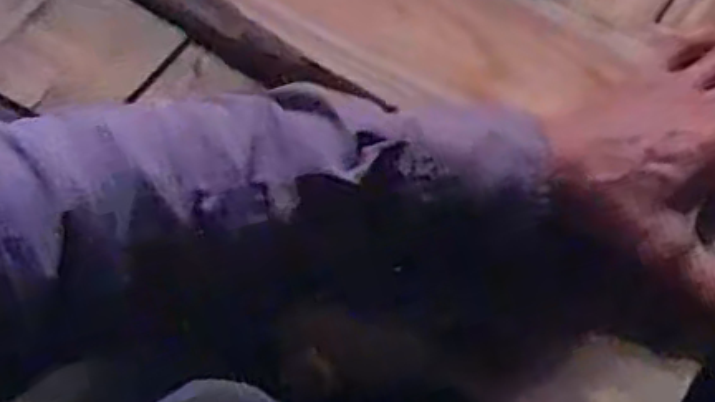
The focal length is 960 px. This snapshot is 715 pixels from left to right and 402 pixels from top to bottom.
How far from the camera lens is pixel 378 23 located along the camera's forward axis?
60.4cm

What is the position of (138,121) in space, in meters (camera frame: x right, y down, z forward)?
(-0.092, -0.034, 0.406)

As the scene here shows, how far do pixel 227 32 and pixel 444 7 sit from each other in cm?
15.0

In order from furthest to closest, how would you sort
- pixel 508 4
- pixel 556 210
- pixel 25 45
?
pixel 25 45 > pixel 508 4 > pixel 556 210

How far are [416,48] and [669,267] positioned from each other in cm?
21.3

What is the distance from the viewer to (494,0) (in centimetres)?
59.2

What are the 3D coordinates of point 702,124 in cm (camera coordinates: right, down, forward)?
(17.6, -3.9, 47.8)

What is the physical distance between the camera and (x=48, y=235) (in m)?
0.370

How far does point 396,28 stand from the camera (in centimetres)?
59.9

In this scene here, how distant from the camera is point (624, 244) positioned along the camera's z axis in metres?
0.467

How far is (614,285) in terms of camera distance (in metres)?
0.472

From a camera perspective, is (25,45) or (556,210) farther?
(25,45)

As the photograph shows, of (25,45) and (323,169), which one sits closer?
(323,169)

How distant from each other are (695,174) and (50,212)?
29.9 centimetres

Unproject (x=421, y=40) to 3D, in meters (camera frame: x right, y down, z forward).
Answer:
(0.040, -0.100, 0.592)

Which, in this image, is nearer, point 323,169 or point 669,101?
point 323,169

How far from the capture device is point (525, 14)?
1.908 feet

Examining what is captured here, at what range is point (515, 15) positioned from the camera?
584 millimetres

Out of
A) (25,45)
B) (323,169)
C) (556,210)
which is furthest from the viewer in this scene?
(25,45)

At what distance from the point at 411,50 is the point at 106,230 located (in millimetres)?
268

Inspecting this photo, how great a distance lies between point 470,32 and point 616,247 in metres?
0.184

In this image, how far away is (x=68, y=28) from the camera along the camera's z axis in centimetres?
71.4

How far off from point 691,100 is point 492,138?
0.118m
